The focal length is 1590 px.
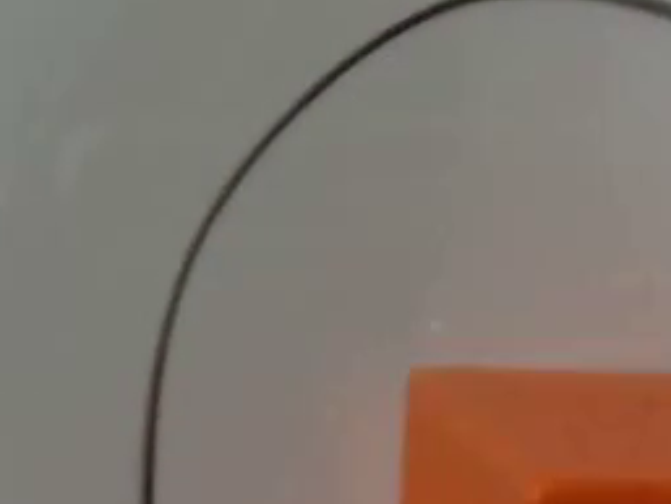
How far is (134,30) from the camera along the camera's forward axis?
0.15 m

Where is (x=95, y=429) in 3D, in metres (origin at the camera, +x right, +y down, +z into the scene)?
(-0.023, 0.017, 0.151)

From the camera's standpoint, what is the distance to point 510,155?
0.511ft

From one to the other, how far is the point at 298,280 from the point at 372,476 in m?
0.02

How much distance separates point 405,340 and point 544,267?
1.5 cm

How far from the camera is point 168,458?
0.500ft

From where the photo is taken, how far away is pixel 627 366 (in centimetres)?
15.7

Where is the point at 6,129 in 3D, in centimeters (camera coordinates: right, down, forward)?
(-3.1, -1.2, 15.0)

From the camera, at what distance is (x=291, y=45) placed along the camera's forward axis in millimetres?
153

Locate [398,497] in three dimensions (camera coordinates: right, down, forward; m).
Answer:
(0.006, 0.024, 0.155)

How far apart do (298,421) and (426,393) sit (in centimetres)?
1.6

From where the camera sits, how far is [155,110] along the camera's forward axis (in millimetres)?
151

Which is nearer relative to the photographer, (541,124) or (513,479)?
(513,479)

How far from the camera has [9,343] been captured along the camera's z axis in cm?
15.0

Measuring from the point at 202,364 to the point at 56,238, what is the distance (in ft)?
0.06

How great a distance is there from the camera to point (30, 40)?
15.0 cm

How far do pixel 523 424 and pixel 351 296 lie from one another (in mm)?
35

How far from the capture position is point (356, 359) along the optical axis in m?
0.15

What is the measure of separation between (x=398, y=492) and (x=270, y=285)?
2.4cm

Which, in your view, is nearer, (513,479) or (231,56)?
(513,479)
